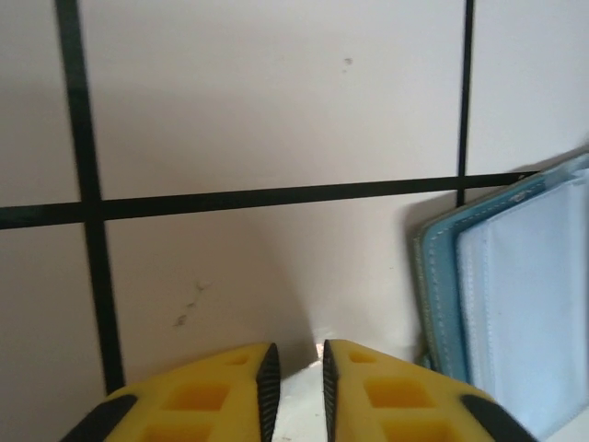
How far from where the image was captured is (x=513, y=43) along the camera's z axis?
0.111 metres

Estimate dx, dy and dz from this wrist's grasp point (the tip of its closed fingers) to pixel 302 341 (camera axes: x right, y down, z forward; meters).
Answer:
(0.001, -0.003, 0.001)

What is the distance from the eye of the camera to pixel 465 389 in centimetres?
6.4

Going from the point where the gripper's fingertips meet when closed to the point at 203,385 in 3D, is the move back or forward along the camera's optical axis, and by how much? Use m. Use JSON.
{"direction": "back", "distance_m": 0.024}

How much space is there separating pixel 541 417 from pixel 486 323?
0.206 ft

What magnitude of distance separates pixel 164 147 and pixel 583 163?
0.477 feet

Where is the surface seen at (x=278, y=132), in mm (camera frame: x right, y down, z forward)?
(-3, -21, 84)

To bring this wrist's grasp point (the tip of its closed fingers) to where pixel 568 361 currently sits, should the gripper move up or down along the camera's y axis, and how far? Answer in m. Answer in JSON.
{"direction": "down", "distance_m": 0.022}

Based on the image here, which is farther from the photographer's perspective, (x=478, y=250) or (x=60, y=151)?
(x=478, y=250)

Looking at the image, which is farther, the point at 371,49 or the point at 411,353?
the point at 411,353

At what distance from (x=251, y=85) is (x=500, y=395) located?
0.131m

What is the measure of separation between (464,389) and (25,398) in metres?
0.083

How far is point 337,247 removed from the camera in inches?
3.75

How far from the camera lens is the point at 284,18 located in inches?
3.17

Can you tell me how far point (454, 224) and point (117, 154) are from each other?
0.088m

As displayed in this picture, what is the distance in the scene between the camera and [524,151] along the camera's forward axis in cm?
12.1

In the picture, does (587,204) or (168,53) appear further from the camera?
(587,204)

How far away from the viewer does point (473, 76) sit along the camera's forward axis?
4.19 inches

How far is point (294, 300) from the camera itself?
92mm

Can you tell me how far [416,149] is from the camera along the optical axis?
10.1cm

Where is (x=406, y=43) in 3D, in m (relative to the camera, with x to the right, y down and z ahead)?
(0.030, -0.047, 0.095)

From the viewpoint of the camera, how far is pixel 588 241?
14.1 cm

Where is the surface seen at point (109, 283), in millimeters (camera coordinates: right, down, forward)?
(-37, 12, 73)

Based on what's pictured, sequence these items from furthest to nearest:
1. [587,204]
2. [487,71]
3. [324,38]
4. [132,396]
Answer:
[587,204] > [487,71] > [324,38] > [132,396]

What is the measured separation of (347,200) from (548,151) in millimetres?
84

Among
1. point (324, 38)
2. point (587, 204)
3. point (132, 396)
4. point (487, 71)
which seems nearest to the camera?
point (132, 396)

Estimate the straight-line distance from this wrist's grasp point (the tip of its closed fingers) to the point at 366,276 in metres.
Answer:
0.028
